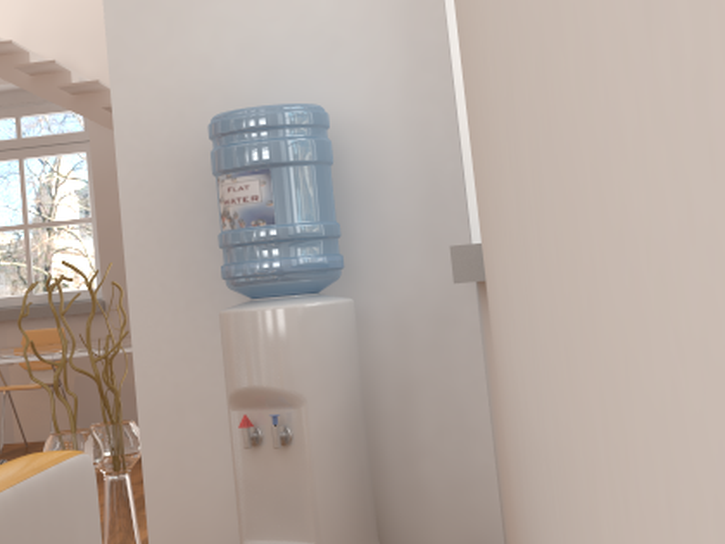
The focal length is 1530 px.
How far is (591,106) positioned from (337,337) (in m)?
3.89

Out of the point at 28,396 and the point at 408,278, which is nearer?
the point at 408,278

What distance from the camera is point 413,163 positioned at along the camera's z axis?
495 centimetres

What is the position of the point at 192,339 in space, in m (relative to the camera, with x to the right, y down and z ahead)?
(-0.55, 0.22, 4.99)

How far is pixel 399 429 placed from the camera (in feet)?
16.2

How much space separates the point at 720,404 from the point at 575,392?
567mm

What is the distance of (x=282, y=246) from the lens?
14.9 feet

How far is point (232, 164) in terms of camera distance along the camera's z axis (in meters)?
4.57

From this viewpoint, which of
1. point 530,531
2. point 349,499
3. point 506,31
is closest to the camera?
point 506,31

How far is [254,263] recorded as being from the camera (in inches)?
179

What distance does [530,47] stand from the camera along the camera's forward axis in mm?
1050

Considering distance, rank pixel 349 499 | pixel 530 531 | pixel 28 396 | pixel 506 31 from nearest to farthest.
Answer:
1. pixel 506 31
2. pixel 530 531
3. pixel 349 499
4. pixel 28 396

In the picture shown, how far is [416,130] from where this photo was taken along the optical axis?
16.2ft

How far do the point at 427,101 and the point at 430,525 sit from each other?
1.33m

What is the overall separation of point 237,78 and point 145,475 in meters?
1.32

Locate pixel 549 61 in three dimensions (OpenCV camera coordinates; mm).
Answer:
(109, -123, 901)

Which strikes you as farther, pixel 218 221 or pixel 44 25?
pixel 44 25

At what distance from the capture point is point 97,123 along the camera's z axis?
37.7 feet

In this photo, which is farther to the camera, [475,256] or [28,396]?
[28,396]

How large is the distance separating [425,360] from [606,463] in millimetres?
4108

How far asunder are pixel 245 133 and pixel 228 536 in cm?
132

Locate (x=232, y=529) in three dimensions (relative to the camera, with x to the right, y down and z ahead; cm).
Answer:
(-42, 82, 498)

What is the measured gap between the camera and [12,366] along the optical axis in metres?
11.5
